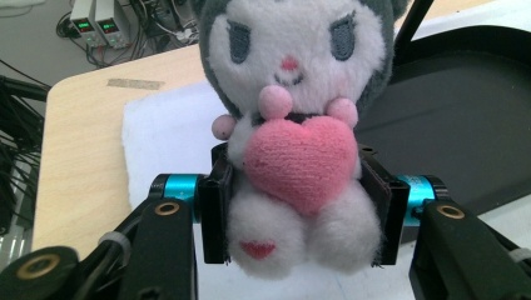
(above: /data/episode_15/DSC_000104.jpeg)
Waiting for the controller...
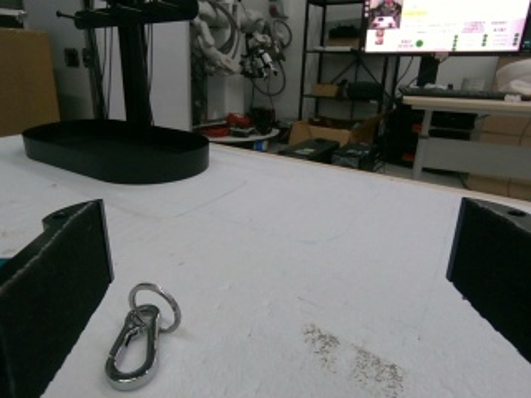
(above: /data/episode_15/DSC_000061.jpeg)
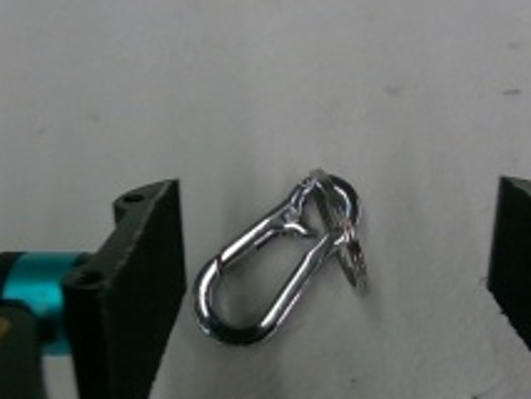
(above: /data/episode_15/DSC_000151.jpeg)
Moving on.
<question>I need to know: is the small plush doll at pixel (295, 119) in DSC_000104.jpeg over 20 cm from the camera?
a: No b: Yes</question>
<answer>a</answer>
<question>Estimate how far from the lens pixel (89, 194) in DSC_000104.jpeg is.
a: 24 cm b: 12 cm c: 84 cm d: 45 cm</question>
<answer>a</answer>
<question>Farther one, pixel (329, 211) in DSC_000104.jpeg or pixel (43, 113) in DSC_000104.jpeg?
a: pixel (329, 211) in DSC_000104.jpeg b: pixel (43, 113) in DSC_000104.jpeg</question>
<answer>b</answer>
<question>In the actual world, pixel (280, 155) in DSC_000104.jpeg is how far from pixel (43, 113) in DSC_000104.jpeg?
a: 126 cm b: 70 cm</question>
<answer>a</answer>
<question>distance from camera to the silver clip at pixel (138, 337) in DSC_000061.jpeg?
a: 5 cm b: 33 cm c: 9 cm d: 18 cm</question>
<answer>d</answer>
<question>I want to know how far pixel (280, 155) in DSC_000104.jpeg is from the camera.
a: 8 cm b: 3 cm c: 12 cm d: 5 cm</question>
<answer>a</answer>
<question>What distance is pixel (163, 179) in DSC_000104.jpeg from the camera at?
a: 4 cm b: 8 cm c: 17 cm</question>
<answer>b</answer>
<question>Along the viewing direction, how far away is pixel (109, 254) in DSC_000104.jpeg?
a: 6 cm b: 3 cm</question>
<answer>a</answer>
